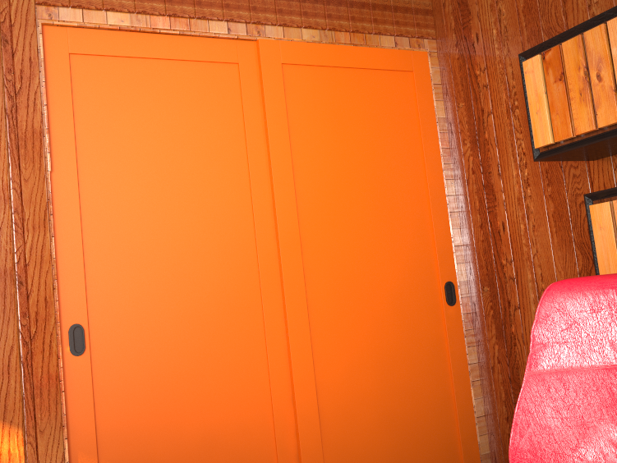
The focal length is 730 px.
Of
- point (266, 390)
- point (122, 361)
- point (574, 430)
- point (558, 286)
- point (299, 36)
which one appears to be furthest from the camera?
point (299, 36)

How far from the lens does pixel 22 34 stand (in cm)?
262

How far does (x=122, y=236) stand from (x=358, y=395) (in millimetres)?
1154

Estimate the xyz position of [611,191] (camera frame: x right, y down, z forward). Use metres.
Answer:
(0.94, -0.12, 2.21)

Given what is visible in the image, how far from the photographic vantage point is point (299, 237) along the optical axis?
3.00m

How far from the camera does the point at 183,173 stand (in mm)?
2868

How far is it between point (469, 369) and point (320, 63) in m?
1.53

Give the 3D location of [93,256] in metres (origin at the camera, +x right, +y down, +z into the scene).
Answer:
(-0.78, 0.09, 2.68)

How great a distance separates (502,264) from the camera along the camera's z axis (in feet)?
10.2

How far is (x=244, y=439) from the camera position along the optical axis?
284 centimetres

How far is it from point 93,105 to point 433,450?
2.00 metres

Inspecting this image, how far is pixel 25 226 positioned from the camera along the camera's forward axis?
8.36ft

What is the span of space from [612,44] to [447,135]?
130 centimetres

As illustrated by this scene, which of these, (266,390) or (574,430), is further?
(266,390)

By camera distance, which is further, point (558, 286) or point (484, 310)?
point (484, 310)

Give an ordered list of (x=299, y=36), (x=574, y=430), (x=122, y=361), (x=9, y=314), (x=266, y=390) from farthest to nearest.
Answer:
(x=299, y=36) > (x=266, y=390) > (x=122, y=361) > (x=9, y=314) > (x=574, y=430)

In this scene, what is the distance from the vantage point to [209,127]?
2938 millimetres

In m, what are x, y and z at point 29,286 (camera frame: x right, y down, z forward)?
(-0.94, 0.18, 2.53)

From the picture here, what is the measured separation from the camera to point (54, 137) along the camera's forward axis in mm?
2668

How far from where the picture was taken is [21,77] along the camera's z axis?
102 inches

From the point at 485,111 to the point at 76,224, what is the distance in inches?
69.1

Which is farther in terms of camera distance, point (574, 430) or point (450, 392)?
point (450, 392)

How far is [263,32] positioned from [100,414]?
163 cm
